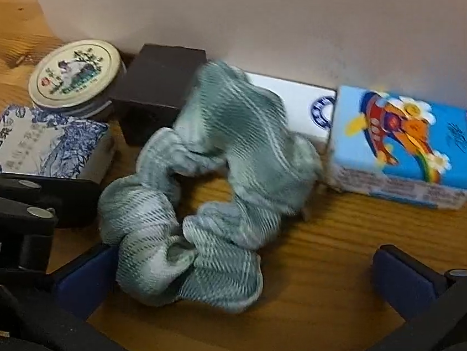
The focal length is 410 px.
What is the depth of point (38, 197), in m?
0.115
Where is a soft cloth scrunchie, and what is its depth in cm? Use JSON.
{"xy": [230, 122], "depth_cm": 14.0}
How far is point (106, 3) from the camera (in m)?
0.191
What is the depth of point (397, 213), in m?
0.171
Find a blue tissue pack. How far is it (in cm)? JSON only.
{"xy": [396, 146], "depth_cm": 16.5}
